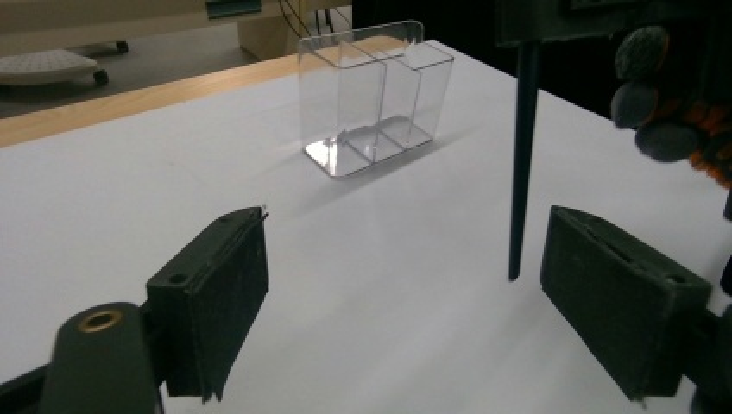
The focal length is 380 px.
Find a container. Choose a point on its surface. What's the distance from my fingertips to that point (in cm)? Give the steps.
Where the fingertips would meet: pixel (398, 232), depth ≈ 11.4 cm
Container: pixel (375, 95), depth ≈ 29.2 cm
Forward = object depth - fingertip depth = 29.2 - 11.4 = 17.8 cm
Right of the fingertips ≈ -0.3 cm
Down from the fingertips ≈ -9.4 cm
Total distance = √(forward² + right² + down²) = √(17.8² + (-0.3)² + (-9.4)²) = 20.1 cm
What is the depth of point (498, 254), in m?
0.280
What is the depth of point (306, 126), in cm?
32.8
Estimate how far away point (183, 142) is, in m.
0.347
